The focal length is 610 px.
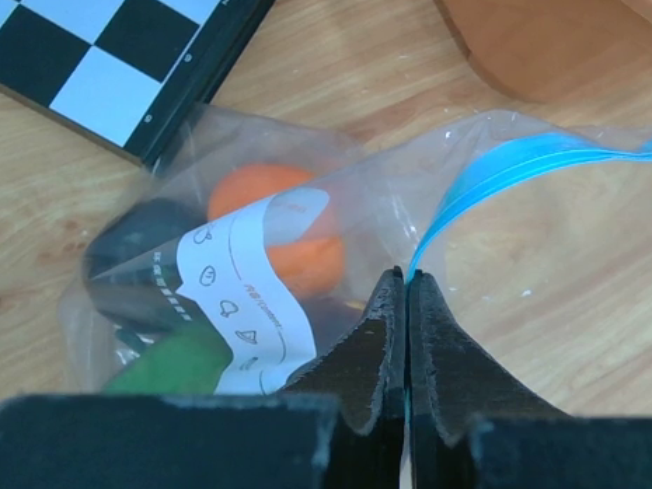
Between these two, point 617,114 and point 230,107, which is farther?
point 617,114

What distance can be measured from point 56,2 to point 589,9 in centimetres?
24.0

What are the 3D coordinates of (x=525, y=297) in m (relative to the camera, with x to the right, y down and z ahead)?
(0.120, 0.032, 0.353)

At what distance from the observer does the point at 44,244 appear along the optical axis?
12.68 inches

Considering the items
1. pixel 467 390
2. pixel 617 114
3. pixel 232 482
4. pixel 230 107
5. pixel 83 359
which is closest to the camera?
pixel 232 482

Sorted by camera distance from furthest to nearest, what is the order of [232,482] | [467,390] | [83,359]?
[83,359], [467,390], [232,482]

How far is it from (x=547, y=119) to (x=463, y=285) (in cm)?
11.8

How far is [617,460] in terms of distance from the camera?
1.24 inches

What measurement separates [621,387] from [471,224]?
0.457 feet

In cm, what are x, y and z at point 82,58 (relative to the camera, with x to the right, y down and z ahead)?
(-11.1, -8.7, 29.4)

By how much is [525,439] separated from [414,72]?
343mm

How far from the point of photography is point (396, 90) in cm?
35.2

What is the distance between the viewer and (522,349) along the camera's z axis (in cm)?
35.0

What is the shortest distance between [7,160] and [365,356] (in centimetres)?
28.6

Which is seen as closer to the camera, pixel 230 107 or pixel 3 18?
pixel 3 18

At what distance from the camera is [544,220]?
358mm

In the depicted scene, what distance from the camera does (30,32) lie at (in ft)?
0.959

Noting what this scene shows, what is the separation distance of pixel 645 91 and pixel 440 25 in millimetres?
148

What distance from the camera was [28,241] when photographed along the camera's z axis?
32.1 centimetres

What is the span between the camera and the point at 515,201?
356 millimetres

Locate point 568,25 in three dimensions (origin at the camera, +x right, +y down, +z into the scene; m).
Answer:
(0.106, -0.096, 0.248)

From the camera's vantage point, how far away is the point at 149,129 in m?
0.296

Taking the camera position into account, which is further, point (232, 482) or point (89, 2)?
point (89, 2)
